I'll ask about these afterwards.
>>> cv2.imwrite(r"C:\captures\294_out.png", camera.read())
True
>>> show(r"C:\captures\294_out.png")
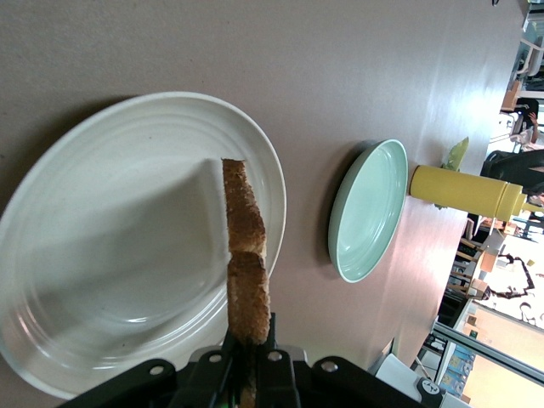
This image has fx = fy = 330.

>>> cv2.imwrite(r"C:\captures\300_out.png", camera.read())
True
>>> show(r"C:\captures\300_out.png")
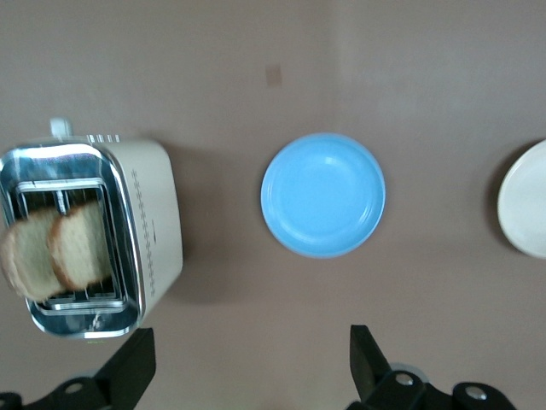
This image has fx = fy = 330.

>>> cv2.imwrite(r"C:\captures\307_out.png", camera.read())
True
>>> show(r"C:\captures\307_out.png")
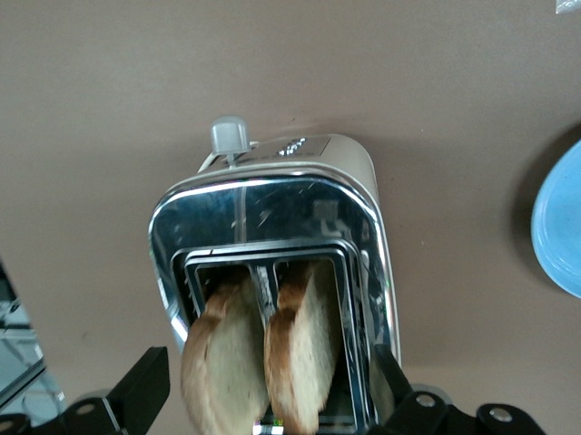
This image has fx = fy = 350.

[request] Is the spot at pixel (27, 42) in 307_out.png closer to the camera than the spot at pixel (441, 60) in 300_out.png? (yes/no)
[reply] Yes.
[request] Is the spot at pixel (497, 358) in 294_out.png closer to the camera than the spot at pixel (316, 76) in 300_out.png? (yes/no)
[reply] No.
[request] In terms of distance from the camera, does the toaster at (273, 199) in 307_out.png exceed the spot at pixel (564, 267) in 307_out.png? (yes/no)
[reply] No.
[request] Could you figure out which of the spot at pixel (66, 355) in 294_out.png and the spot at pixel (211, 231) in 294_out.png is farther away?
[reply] The spot at pixel (211, 231) in 294_out.png.
